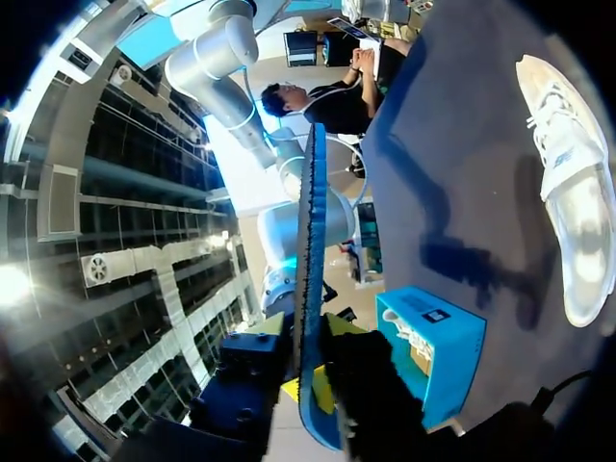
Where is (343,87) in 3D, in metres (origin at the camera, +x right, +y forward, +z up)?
(0.241, 1.042, 0.960)

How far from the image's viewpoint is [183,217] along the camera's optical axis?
486.8 cm

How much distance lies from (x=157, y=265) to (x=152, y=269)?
0.572 ft

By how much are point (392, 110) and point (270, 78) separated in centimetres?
221.4

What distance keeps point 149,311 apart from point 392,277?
15.970 feet

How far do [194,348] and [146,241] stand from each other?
2.897 meters

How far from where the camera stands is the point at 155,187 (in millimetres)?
3737

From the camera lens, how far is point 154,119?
11.457ft

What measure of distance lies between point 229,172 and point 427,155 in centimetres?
172.2

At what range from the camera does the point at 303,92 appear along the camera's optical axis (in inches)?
40.39

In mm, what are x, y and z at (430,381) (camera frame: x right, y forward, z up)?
(235, 254, -274)

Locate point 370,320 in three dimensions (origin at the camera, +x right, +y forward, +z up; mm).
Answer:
(872, 2503, -1140)

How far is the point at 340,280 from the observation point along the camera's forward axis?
2445 mm

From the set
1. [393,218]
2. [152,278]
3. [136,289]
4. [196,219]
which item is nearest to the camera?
[393,218]

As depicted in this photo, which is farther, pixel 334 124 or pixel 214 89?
pixel 334 124

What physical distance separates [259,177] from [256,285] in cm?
134.0

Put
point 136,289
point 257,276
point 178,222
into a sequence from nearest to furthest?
1. point 257,276
2. point 136,289
3. point 178,222

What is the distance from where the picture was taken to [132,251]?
303.9 centimetres

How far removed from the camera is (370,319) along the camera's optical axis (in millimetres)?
2504

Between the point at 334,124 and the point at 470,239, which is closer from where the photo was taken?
the point at 470,239

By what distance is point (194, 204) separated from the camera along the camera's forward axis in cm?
542.3

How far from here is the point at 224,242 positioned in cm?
651.8

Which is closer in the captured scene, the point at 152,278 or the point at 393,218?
the point at 393,218
